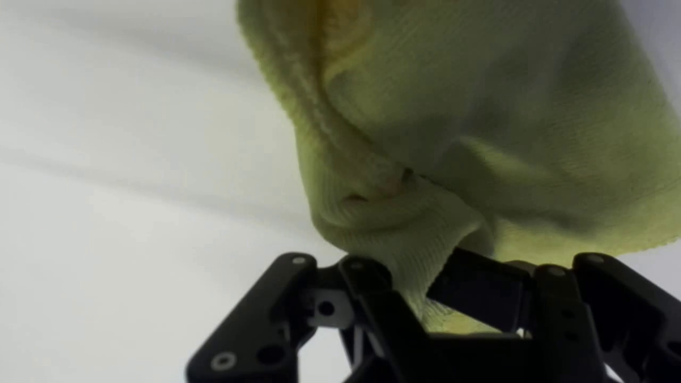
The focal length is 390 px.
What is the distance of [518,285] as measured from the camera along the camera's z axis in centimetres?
12.2

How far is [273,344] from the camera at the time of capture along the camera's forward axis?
90mm

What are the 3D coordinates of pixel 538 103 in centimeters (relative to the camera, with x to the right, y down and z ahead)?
(6.9, -3.2, 13.9)

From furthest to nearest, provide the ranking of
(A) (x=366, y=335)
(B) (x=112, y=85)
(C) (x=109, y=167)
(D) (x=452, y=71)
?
(C) (x=109, y=167) > (B) (x=112, y=85) > (D) (x=452, y=71) > (A) (x=366, y=335)

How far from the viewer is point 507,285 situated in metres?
0.116

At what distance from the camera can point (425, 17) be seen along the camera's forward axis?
12.4 centimetres

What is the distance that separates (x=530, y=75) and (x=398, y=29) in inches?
1.93

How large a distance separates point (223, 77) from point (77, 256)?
5.68 inches

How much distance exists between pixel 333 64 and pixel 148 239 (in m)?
0.141

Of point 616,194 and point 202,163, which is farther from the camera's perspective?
point 202,163

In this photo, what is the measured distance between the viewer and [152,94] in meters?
0.163

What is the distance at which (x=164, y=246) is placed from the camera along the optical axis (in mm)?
209

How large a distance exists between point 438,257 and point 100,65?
15.2 centimetres

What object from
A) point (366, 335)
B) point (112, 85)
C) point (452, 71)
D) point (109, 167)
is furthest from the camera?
point (109, 167)

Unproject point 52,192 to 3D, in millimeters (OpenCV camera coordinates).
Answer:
(-146, -1, 196)

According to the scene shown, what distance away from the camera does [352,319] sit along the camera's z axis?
0.382 ft

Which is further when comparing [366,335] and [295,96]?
[295,96]

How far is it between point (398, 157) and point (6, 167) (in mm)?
189

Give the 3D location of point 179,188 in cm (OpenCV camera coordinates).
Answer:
(-7.9, -0.3, 18.8)

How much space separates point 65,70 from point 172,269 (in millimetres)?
111

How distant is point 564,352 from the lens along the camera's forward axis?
0.263 feet

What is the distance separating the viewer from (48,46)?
0.156 meters

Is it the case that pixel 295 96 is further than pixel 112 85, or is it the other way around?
pixel 112 85
